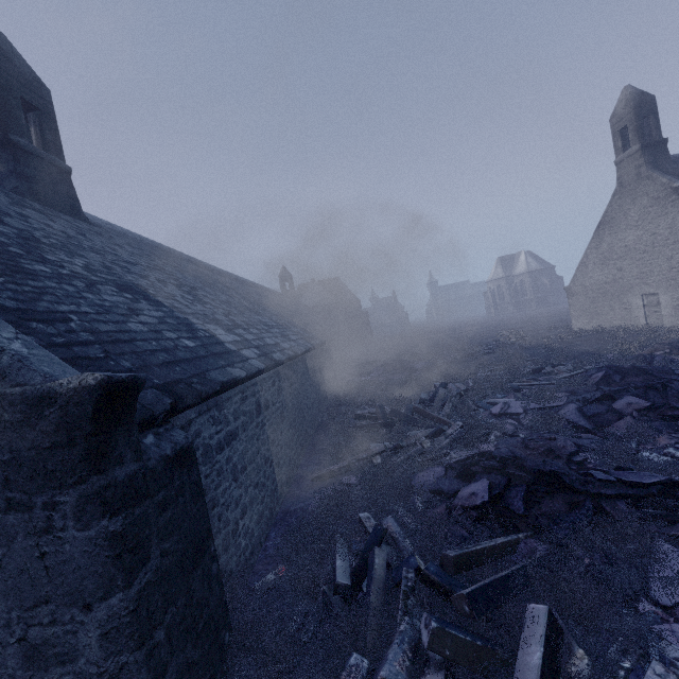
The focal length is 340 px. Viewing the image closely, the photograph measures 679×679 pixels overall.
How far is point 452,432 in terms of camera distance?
26.7 ft

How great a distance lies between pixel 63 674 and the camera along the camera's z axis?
239 centimetres

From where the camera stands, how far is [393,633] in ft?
10.6

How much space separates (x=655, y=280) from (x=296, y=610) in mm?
23362

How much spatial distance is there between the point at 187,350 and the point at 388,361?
716 inches

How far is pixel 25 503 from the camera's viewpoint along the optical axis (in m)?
2.40

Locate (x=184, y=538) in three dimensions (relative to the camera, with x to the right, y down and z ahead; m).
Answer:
(-1.40, 1.80, 3.06)

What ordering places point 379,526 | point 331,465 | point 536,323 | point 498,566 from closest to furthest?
point 498,566 < point 379,526 < point 331,465 < point 536,323

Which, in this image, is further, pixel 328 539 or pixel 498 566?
pixel 328 539

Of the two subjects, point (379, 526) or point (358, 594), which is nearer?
point (358, 594)

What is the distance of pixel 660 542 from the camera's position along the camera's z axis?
12.6 ft

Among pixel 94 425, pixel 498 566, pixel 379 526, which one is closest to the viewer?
pixel 94 425

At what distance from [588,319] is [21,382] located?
95.0 feet

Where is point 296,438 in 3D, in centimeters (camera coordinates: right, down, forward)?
(-117, 270, 923)

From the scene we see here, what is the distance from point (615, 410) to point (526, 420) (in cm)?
176

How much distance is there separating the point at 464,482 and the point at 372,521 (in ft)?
5.42

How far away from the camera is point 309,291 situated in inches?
2082

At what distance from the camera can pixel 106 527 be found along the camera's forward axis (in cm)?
238

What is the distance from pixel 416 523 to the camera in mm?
4922

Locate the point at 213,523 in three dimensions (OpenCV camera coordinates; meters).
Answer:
(-1.60, 2.34, 4.32)

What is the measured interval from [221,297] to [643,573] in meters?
11.8

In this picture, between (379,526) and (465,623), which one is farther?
(379,526)

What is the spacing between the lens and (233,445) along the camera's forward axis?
17.5ft
